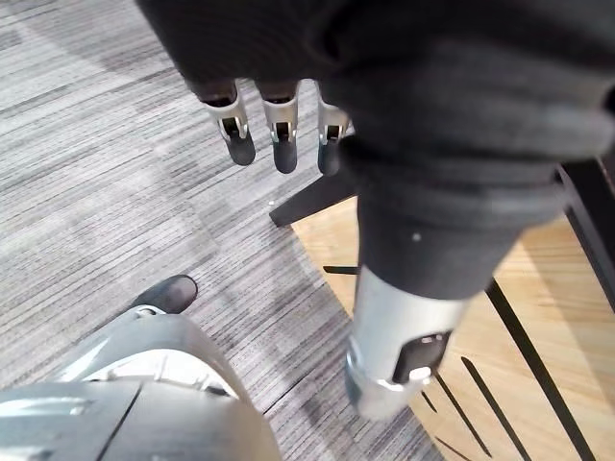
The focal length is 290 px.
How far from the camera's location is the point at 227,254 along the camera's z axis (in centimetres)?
63.4

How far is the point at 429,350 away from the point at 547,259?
0.191 metres

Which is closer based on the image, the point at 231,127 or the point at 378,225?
the point at 378,225

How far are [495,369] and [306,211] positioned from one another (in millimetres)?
325

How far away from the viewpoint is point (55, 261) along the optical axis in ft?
1.738

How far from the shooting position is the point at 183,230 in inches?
24.04

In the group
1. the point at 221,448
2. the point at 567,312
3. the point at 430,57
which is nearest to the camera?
the point at 430,57

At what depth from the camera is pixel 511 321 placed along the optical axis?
0.924 ft

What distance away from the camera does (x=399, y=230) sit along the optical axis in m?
0.064

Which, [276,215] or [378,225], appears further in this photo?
[276,215]

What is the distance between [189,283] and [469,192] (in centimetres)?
62.0

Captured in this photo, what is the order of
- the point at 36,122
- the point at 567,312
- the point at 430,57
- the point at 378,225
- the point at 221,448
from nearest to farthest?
the point at 430,57, the point at 378,225, the point at 221,448, the point at 567,312, the point at 36,122

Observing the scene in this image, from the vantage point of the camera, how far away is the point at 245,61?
0.220 ft

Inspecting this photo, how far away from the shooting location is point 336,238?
0.440 m

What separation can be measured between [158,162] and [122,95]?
0.509 ft

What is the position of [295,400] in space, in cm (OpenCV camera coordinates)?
(-4.4, 35.3, 64.0)

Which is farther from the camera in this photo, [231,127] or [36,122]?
[36,122]

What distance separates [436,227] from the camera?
6.0 cm

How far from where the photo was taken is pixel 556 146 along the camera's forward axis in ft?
0.165

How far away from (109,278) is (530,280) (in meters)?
0.651

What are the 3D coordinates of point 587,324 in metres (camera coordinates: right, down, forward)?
(0.205, 0.064, 0.219)

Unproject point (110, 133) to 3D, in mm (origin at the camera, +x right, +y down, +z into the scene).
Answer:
(-413, -214, 590)

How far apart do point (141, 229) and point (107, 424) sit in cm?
52.0
